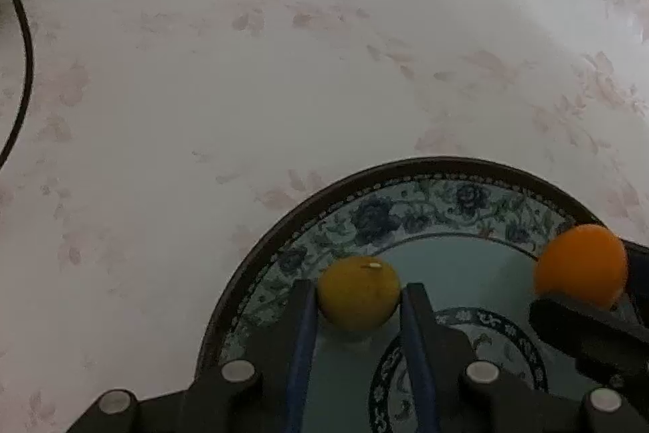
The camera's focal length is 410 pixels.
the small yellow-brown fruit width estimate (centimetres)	2.4
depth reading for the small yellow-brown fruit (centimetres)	11.3
